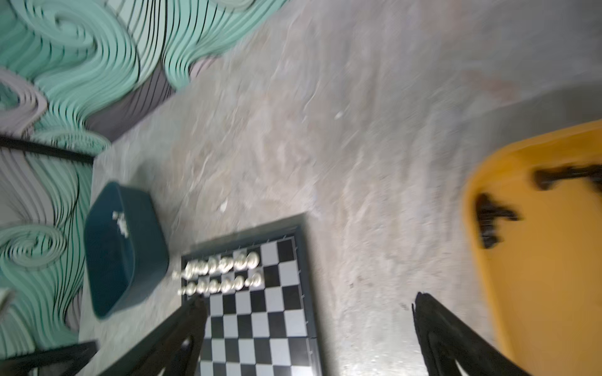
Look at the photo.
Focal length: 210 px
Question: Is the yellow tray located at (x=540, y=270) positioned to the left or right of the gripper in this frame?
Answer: right

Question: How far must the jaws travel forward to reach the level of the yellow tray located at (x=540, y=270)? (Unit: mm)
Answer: 68 mm

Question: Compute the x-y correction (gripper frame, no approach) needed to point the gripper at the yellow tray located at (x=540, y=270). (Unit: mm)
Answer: right by 201 mm and down by 57 mm

